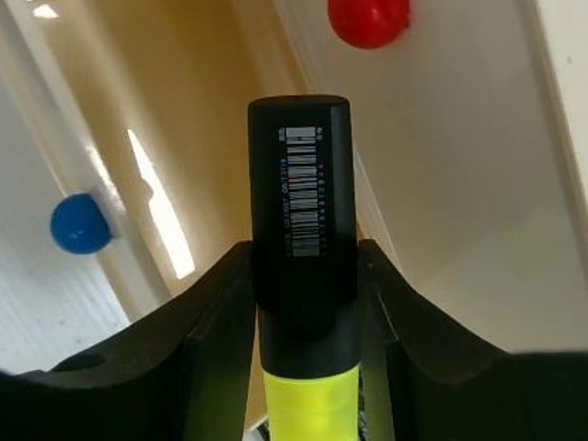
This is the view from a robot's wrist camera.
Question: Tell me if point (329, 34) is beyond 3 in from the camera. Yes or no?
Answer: Yes.

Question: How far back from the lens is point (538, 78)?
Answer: 10.4 cm.

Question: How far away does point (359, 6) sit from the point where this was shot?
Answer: 12.1 cm.

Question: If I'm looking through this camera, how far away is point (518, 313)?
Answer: 14.6 cm.

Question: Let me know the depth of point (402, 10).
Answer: 12.0 cm.

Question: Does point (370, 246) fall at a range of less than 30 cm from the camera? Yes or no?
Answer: Yes.

